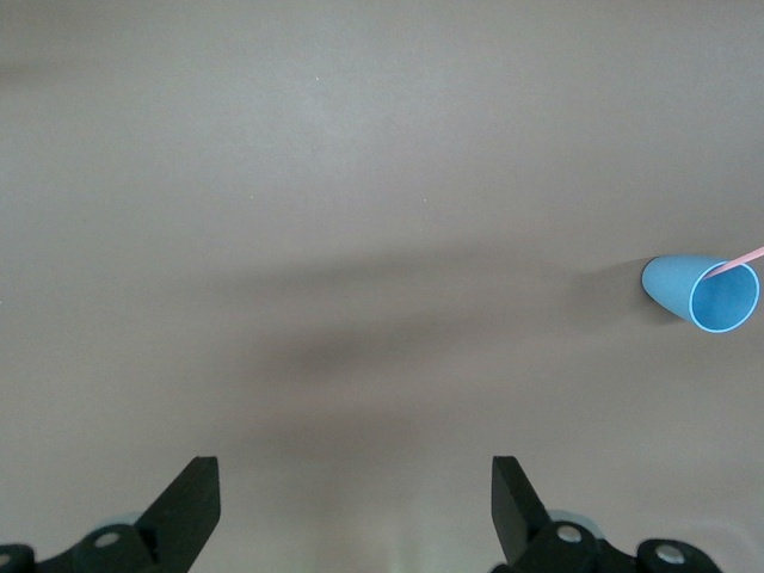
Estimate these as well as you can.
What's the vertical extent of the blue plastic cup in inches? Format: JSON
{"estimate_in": 4}
